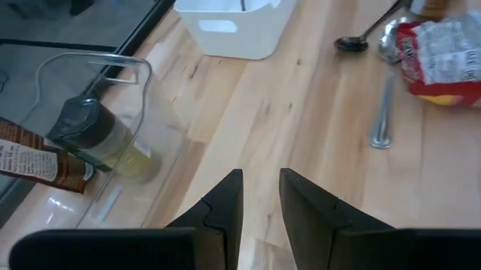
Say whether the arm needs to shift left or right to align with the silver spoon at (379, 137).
right
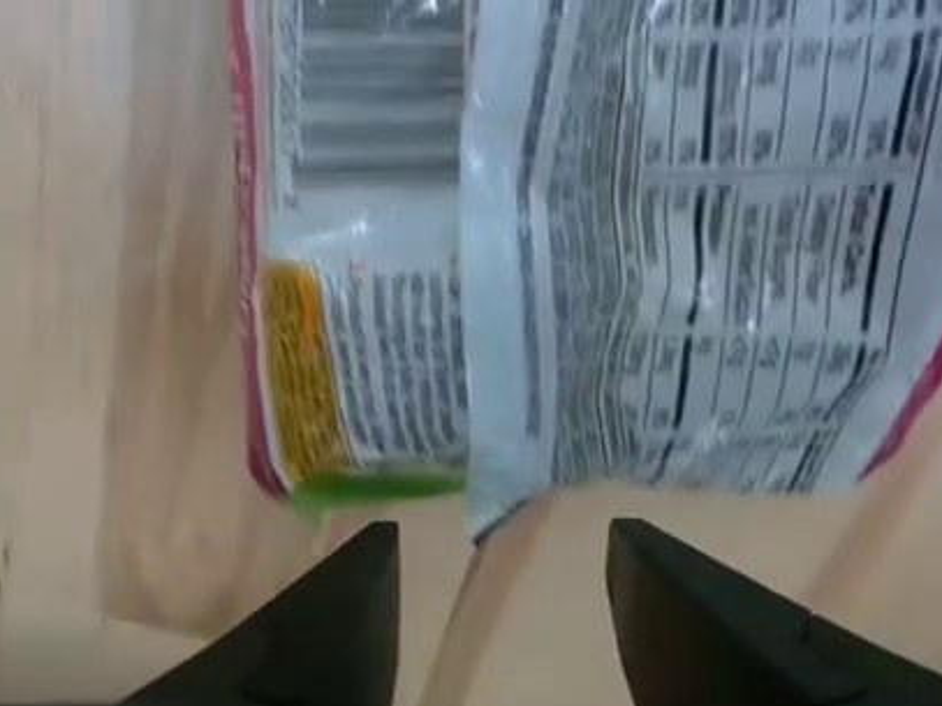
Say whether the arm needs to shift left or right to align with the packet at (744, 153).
right
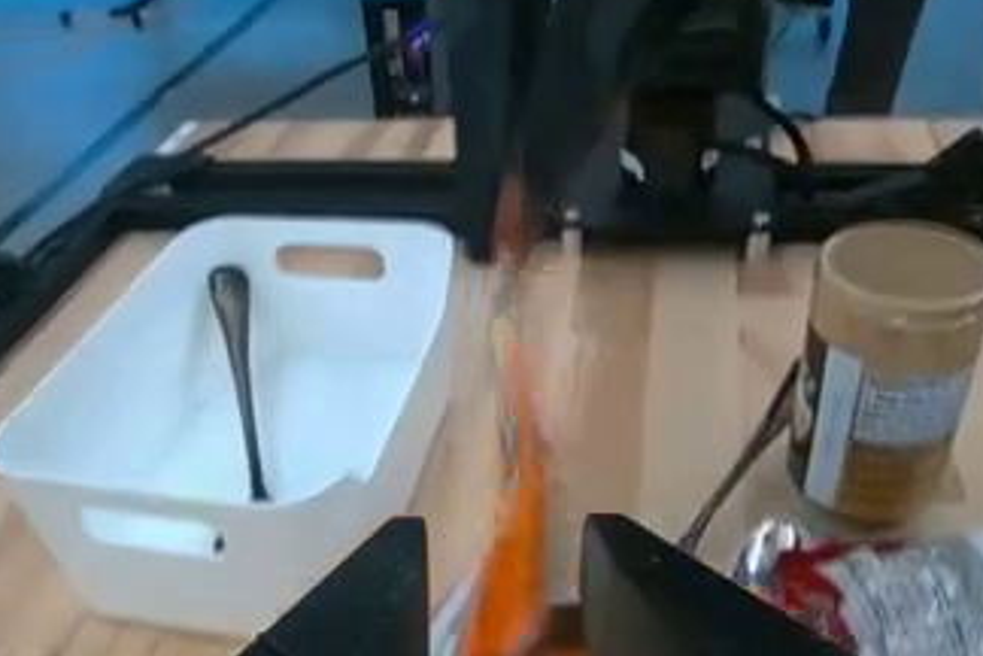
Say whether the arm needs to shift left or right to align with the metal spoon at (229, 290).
left
